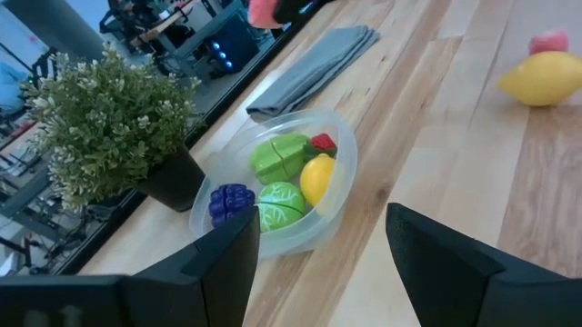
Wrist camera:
gripper needs to line up with the green toy fruit near (279,200). which way should it move sideways, left or right? -> left
Is the yellow fruit near (318,169) within a 20cm straight-line reach from the fingertips of the gripper? (yes/no) -> yes
Is it true that advancing the gripper 8cm would make its fingertips overshoot the green toy fruit near (279,200)? (yes/no) -> no
